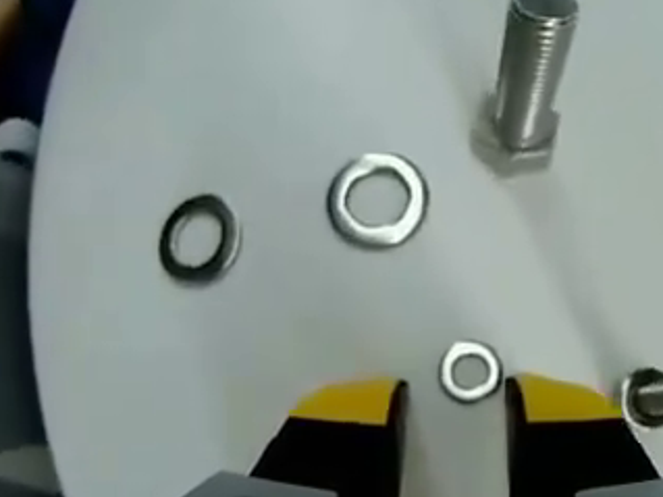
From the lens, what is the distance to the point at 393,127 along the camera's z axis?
16.3cm

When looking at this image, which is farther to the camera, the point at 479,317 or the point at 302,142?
the point at 302,142

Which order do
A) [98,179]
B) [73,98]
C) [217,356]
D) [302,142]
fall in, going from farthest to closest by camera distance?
[73,98], [98,179], [302,142], [217,356]

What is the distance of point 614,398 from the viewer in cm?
11.0

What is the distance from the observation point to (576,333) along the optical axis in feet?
0.40

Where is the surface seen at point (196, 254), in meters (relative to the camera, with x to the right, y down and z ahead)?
(-0.052, 0.004, 0.164)

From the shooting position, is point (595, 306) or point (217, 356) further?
point (217, 356)

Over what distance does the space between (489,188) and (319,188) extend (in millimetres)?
62

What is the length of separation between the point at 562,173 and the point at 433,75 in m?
0.07

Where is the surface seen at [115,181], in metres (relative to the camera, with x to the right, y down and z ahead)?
(-0.103, -0.027, 0.188)

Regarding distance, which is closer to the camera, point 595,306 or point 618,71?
point 595,306

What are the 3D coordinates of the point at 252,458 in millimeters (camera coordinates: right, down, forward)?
(-29, 69, 133)

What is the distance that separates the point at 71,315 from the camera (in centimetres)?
16.9

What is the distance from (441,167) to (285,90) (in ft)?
0.26

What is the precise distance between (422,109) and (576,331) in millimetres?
101

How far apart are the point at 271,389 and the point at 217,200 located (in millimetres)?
74

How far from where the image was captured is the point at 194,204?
6.72 inches

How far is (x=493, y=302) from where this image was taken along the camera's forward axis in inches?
5.18

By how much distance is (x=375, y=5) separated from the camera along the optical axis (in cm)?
19.2

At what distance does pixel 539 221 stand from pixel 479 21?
10.3cm

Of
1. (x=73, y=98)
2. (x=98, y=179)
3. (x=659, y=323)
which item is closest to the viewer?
(x=659, y=323)

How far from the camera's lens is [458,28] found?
0.575 feet

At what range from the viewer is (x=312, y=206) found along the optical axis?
0.521 ft
